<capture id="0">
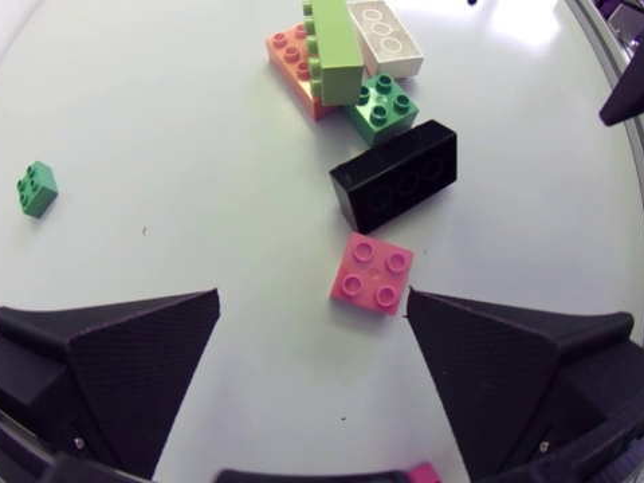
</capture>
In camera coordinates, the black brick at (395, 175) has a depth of 13.2 centimeters.
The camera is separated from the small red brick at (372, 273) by 13.6 centimeters.
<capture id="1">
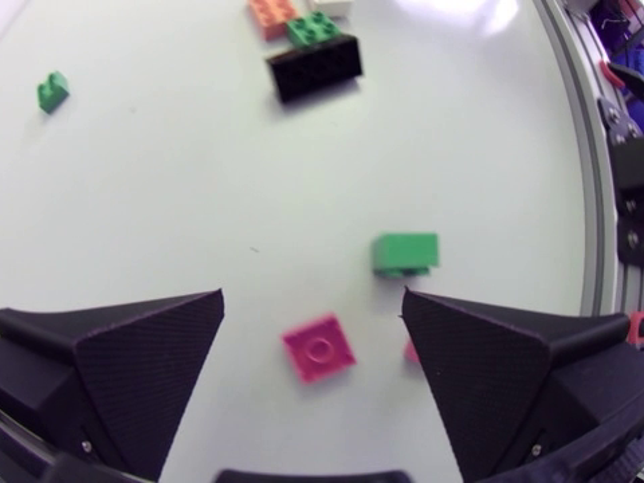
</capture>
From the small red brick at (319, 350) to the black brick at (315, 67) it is 17.4 centimeters.
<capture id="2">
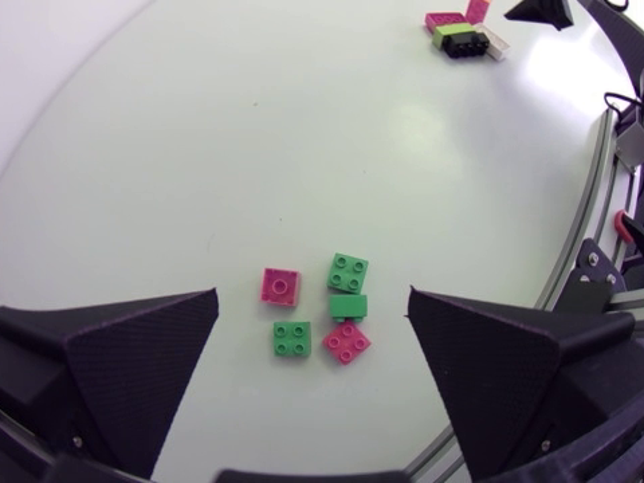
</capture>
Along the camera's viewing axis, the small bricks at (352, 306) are 25.3 centimeters out.
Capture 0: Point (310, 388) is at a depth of 14.6 centimeters.
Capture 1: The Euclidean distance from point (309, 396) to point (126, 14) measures 39.4 centimeters.
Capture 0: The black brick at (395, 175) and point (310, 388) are 11.3 centimeters apart.
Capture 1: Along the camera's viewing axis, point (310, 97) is 19.8 centimeters out.
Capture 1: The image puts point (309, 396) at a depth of 17.1 centimeters.
